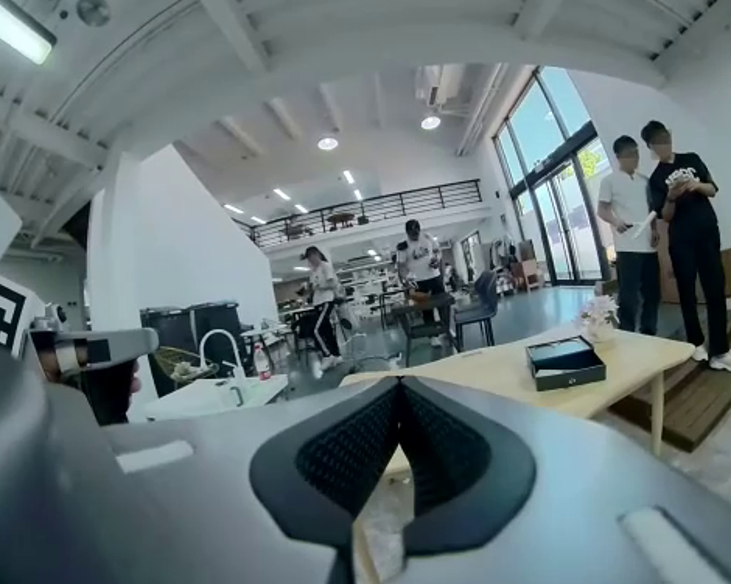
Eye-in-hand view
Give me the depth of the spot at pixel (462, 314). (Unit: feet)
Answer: 7.4
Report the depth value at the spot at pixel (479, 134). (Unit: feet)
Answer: 16.4
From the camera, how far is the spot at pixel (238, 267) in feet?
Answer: 13.6
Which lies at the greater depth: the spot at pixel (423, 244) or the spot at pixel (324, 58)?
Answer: spot at pixel (423, 244)
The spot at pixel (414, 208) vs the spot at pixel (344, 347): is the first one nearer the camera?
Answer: no
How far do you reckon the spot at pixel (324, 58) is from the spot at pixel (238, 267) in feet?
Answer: 12.5
